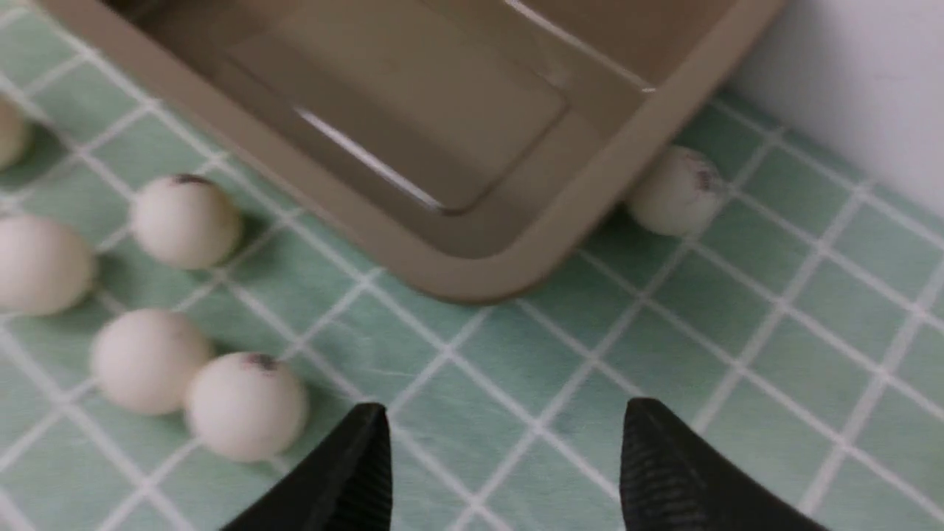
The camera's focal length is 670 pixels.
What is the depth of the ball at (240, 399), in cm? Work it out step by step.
Physical size ≈ 4.2 cm
Edge pixels: (208, 365), (286, 448)
Apparent size = √((286 - 208)² + (448 - 365)²) = 114 px
Distance from the camera = focal length × physical size / apparent size = 670 × 4.2 / 114 = 24.7 cm
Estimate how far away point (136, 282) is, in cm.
28.1
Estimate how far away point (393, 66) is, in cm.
34.4
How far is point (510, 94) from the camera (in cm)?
34.4
